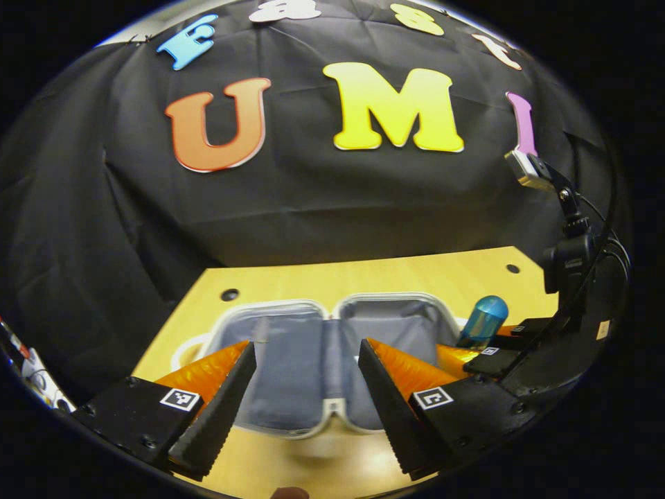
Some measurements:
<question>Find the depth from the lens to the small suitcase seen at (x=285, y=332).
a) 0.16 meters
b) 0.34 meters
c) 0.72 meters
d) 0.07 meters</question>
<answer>b) 0.34 meters</answer>
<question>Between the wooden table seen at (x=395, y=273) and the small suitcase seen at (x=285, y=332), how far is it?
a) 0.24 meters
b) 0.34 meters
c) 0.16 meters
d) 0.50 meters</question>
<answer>b) 0.34 meters</answer>
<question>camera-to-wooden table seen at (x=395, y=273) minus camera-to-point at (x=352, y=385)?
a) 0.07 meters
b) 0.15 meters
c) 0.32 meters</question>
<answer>c) 0.32 meters</answer>
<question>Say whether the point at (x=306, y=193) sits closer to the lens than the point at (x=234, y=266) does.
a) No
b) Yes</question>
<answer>b) Yes</answer>
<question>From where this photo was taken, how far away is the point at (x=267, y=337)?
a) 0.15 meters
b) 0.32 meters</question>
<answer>b) 0.32 meters</answer>
